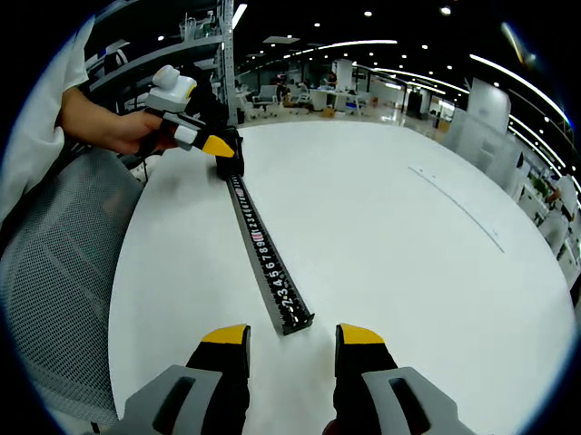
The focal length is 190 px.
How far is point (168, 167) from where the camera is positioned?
39.2 centimetres

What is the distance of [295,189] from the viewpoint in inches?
11.31

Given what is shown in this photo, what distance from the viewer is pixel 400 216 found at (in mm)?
236

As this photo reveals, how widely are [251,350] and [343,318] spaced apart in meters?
0.076

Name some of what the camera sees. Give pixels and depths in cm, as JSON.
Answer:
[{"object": "end hook", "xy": [297, 321], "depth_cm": 13.1}]

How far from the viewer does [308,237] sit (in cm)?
20.9

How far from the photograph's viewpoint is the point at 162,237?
8.23 inches

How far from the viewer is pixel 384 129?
653mm

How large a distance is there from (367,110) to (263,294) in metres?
5.511

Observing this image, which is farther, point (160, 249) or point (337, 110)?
point (337, 110)

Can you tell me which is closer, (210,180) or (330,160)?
(210,180)

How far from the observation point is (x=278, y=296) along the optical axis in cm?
15.0

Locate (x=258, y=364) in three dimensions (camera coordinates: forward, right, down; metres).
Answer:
(0.113, -0.025, 0.097)

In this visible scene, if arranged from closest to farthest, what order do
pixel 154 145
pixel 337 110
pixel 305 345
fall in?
pixel 305 345, pixel 154 145, pixel 337 110

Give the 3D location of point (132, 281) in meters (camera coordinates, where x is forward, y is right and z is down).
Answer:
(0.154, -0.180, 0.057)

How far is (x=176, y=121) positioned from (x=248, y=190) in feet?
0.525

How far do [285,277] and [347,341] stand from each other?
0.089 meters

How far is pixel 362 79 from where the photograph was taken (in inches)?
159.58
